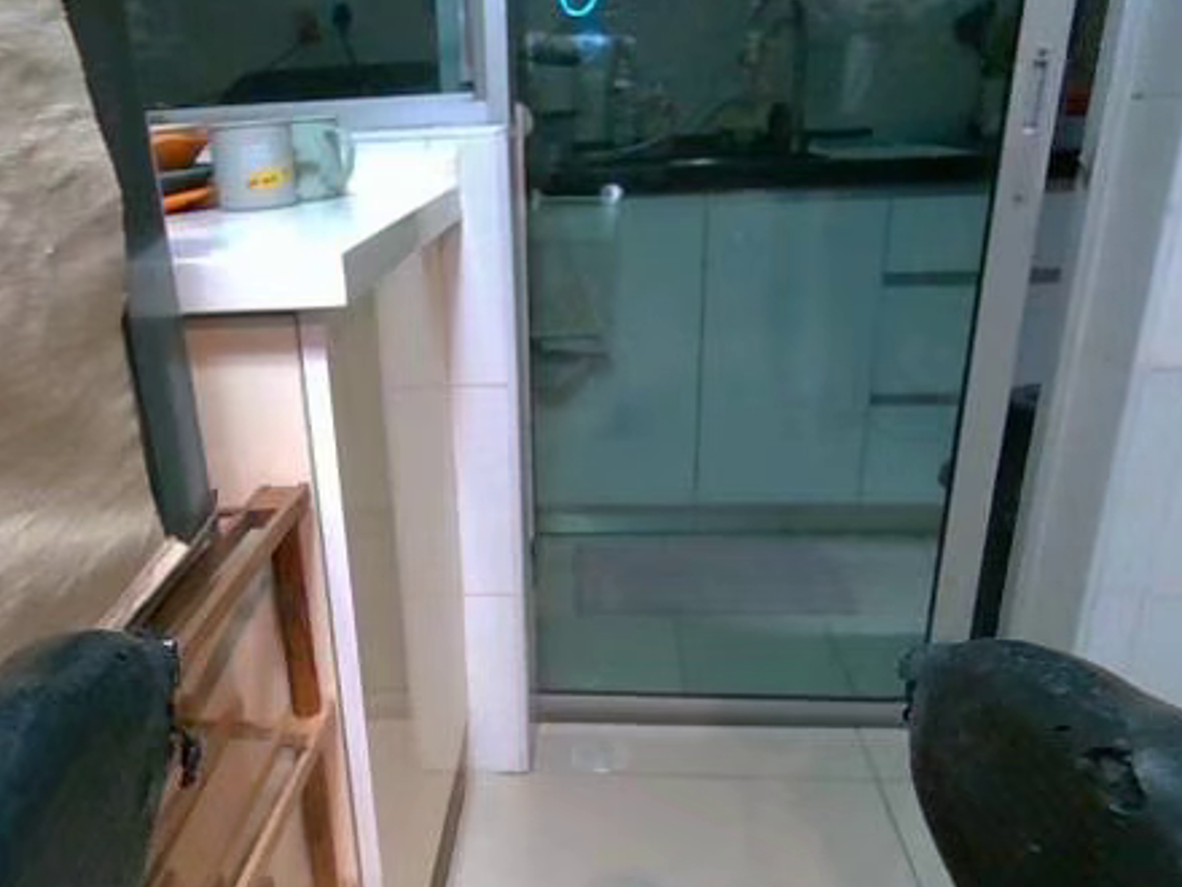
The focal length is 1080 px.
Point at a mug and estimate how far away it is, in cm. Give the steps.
Position in the image: (253, 151)
Edges: (215, 168), (293, 162)
Apparent size = sqrt((293 - 215)**2 + (168 - 162)**2) = 78 px
Physical size ~ 6.9 cm
Depth = focal length * physical size / apparent size = 1080 * 6.9 / 78 = 95.5 cm
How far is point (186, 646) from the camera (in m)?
0.571
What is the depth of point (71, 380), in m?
0.462
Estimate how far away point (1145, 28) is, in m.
0.988
